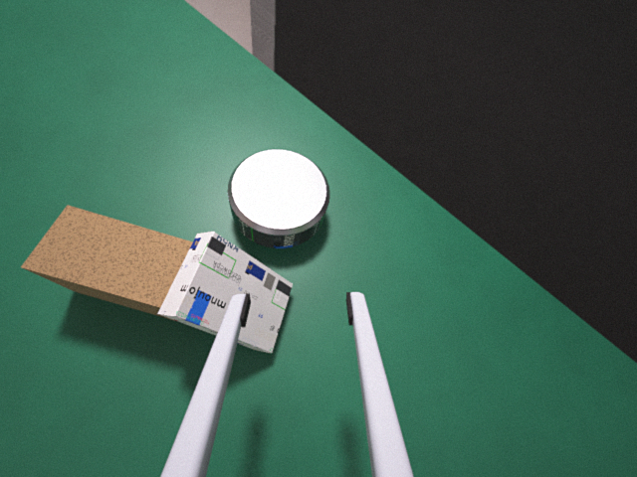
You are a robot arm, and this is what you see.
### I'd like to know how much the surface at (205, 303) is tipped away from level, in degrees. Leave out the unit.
47

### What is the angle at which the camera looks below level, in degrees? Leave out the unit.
64

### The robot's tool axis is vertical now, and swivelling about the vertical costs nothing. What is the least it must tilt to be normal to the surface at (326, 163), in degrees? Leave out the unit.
0

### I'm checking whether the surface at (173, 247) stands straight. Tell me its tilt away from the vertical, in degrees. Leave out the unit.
90

